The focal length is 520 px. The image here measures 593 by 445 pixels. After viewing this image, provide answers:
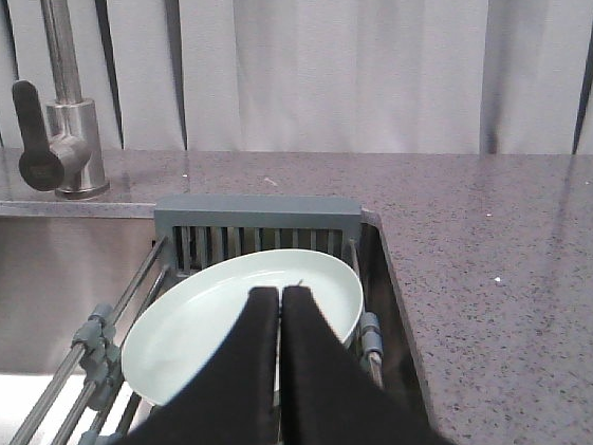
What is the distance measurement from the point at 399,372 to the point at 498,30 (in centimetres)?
44.8

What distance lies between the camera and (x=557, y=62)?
0.580 m

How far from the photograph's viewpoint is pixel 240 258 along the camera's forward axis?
456 mm

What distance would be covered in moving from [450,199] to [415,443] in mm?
476

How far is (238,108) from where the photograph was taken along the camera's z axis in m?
0.631

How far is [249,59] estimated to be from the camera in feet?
2.001

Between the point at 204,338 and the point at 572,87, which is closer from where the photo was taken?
the point at 204,338

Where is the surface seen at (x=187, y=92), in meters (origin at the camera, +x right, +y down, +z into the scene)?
(-0.131, -0.158, 0.622)

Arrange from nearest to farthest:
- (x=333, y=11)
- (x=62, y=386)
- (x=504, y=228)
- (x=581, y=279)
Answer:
(x=62, y=386)
(x=581, y=279)
(x=504, y=228)
(x=333, y=11)

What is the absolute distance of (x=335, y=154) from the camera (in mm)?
635

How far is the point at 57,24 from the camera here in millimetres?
455

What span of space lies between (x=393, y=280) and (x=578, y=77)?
37.8cm

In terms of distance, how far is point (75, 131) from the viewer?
1.584 ft

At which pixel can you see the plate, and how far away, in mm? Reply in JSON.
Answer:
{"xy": [214, 327], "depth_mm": 406}

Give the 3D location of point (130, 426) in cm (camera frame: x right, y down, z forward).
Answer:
(-11.0, 13.5, 35.2)

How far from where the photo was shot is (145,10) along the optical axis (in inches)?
22.65

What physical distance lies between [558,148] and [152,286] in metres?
0.495

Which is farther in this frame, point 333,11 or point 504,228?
point 333,11
